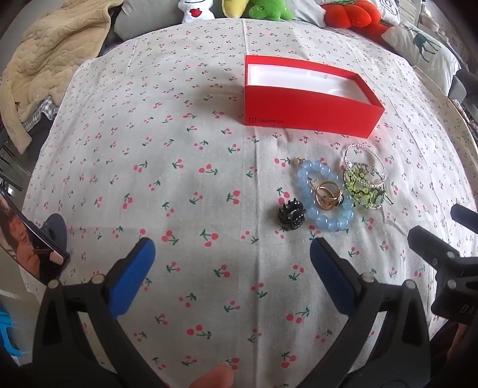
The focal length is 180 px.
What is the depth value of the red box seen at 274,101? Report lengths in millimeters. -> Maybe 178 mm.
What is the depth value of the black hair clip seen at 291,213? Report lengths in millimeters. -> Maybe 149 mm.
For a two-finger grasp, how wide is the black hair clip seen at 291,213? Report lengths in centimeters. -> 2.5 cm or so.
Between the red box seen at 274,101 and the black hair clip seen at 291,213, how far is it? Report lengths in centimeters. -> ~11.8 cm
